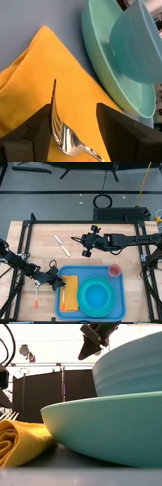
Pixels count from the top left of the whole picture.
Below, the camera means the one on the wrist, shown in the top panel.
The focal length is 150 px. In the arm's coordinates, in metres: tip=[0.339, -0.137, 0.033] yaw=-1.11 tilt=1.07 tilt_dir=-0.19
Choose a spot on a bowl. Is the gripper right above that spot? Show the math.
Bowl: at (139, 47)
Where the gripper would land: (56, 111)
Offset right in the picture ≈ 0.104 m
Offset up in the picture ≈ 0.097 m
Picture right, in the arm's axes = (cos(yaw), sin(yaw)) = (cos(-1.11), sin(-1.11)) = (0.445, -0.896)
Picture up, in the arm's axes = (-sin(yaw), cos(yaw)) = (0.896, 0.445)
Move = offset right × picture right + offset up × picture up = 0.104 × (0.445, -0.896) + 0.097 × (0.896, 0.445) = (0.133, -0.050) m
Target = tip + move = (0.339, -0.137) + (0.133, -0.050) = (0.472, -0.187) m
Distance to move = √(0.133² + (-0.050)²) = 0.142 m
Lined up (within 0.02 m)? 0.142 ≥ 0.02, so no
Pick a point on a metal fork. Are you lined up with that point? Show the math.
Metal fork: at (60, 130)
Where the gripper would land: (56, 111)
Offset right in the picture ≈ -0.003 m
Offset up in the picture ≈ -0.015 m
Picture right, in the arm's axes = (cos(yaw), sin(yaw)) = (cos(-1.11), sin(-1.11)) = (0.445, -0.896)
Picture up, in the arm's axes = (-sin(yaw), cos(yaw)) = (0.896, 0.445)
Move = offset right × picture right + offset up × picture up = -0.003 × (0.445, -0.896) + (-0.015) × (0.896, 0.445) = (-0.015, -0.004) m
Target = tip + move = (0.339, -0.137) + (-0.015, -0.004) = (0.324, -0.141) m
Distance to move = √((-0.015)² + (-0.004)²) = 0.016 m
Lined up (within 0.02 m)? 0.016 < 0.02, so yes
